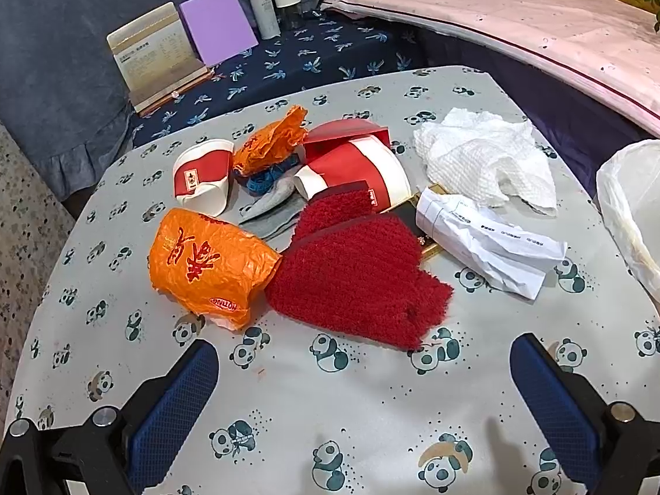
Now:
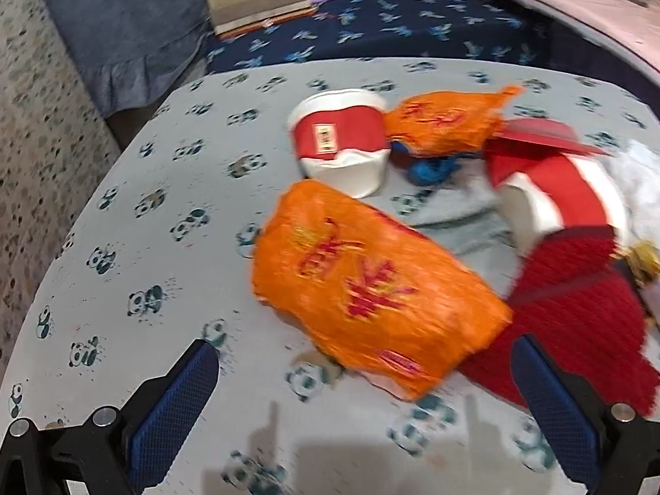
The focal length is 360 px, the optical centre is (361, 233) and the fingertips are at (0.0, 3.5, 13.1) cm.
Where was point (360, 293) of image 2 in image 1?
[192, 264]
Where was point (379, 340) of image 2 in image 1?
[208, 292]
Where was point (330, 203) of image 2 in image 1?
[180, 218]
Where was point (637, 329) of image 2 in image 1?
[405, 252]
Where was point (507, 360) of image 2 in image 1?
[290, 292]
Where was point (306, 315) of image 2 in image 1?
[172, 288]
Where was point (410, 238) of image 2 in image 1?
[219, 226]
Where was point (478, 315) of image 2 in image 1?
[256, 262]
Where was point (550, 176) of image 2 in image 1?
[330, 161]
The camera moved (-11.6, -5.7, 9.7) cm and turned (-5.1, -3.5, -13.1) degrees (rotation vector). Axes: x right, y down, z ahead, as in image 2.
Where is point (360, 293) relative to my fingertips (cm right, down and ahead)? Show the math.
Same point in image 1: (192, 264)
Lens distortion: too large to triangulate
Estimated depth ≈ 17.5 cm
Right of the camera = (x - centre x) × depth / focal length = (360 - 361) × 17.5 / 360 = 0.0 cm
Down from the camera = (y - centre y) × depth / focal length = (293 - 233) × 17.5 / 360 = 2.9 cm
Offset = (right, down, depth) - fingertips = (0.0, 2.9, 17.5) - (0.0, 3.5, 13.1) = (0.0, -0.6, 4.4) cm
Is that point where the fingertips would close? no
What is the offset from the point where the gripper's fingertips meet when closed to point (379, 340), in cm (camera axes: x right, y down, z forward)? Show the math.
Same point in image 1: (208, 292)
Lens distortion: too large to triangulate
Estimated depth ≈ 17.1 cm
Right of the camera ≈ 0.9 cm
Down from the camera ≈ 5.3 cm
Offset = (right, down, depth) - fingertips = (0.9, 5.3, 17.1) - (0.0, 3.5, 13.1) = (0.9, 1.8, 4.0) cm
Is that point where the fingertips would close? no
